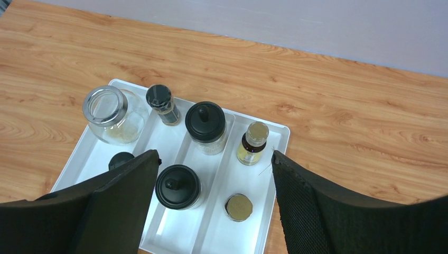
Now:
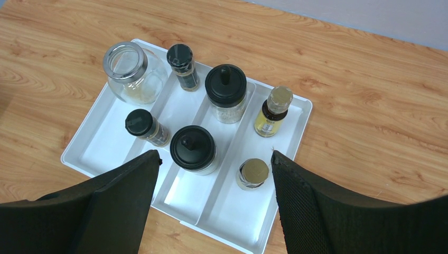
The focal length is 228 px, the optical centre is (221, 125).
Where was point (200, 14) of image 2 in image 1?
[176, 49]
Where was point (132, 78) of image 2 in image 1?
[113, 121]
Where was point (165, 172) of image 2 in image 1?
[152, 212]
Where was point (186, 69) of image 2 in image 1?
[166, 108]
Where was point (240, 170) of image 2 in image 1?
[225, 206]
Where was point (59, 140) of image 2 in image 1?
[40, 187]
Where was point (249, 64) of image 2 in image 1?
[227, 94]
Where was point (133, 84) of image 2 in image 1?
[115, 126]
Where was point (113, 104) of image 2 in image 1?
[95, 145]
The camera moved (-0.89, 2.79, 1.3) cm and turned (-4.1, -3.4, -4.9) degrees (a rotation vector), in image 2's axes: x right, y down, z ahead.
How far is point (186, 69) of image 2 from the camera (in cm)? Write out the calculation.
Match in image 1: (166, 108)
Lens distortion: small
Corrected for the turn = (166, 108) rotated by (4.1, 3.4, 4.9) degrees = (182, 88)
Shift in y = 88 − 69 = 19 px
Pixels from centre = 88 − 125 = -37 px
Depth = (focal length × move down − pixels from centre × move ahead) / shift = (228 × 2.79 − (-37) × 1.3) / 19 = (636.12 − (-48.1)) / 19 = 684.22 / 19 = 36.0 cm
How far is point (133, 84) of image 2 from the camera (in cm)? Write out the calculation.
Match in image 1: (115, 126)
Lens distortion: small
Corrected for the turn = (115, 126) rotated by (4.1, 3.4, 4.9) degrees = (132, 102)
Shift in y = 102 − 84 = 18 px
Pixels from centre = 102 − 125 = -23 px
Depth = (focal length × move down − pixels from centre × move ahead) / shift = (228 × 2.79 − (-23) × 1.3) / 18 = (636.12 − (-29.9)) / 18 = 666.02 / 18 = 37.0 cm
